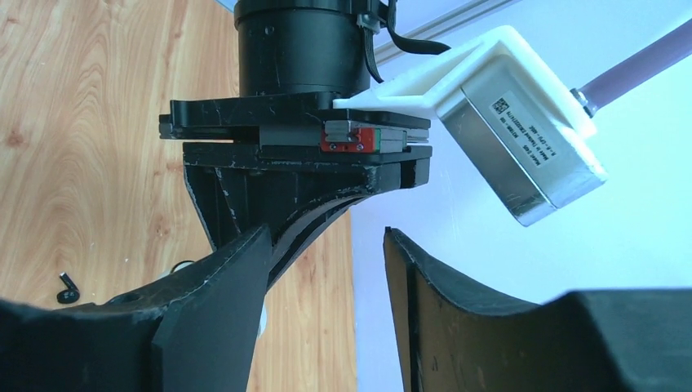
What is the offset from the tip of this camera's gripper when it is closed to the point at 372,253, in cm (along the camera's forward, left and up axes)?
(60.7, -7.1, -11.1)

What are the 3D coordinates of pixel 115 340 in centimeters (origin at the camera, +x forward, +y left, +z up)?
(5.1, 3.4, -2.2)

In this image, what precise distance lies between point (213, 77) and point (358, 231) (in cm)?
43.0

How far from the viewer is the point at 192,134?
149mm

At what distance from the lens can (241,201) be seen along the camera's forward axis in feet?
0.521

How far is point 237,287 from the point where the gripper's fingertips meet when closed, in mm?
52

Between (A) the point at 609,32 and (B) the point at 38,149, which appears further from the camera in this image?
(A) the point at 609,32

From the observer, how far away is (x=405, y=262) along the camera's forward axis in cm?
10.6

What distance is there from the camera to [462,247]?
0.647m

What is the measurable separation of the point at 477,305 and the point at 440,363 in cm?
1.5

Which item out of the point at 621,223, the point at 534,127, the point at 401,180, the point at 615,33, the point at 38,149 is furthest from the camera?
the point at 615,33

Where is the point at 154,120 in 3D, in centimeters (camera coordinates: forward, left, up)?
(47.0, 25.4, 9.9)

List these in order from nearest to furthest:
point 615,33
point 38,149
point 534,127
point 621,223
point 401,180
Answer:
point 534,127 < point 401,180 < point 38,149 < point 621,223 < point 615,33

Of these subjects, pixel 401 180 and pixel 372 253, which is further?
pixel 372 253

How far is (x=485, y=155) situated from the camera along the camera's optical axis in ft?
0.304

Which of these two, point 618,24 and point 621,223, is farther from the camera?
point 618,24

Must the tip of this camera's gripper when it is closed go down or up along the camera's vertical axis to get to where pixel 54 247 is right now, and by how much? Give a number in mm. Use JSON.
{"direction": "down", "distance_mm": 36}

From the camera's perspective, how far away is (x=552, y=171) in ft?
0.281

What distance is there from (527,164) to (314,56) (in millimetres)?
82

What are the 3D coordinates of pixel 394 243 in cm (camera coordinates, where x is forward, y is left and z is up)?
(12.7, -1.9, -1.8)

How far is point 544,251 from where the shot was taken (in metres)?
0.568

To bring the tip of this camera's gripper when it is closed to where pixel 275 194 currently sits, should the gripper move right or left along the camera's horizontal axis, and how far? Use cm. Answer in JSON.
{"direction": "left", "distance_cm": 2.3}

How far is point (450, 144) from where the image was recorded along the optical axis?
0.709m

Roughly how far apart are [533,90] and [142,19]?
22.20 inches

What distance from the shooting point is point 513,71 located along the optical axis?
86mm

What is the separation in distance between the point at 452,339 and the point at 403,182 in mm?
86

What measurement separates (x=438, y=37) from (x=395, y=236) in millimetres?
766
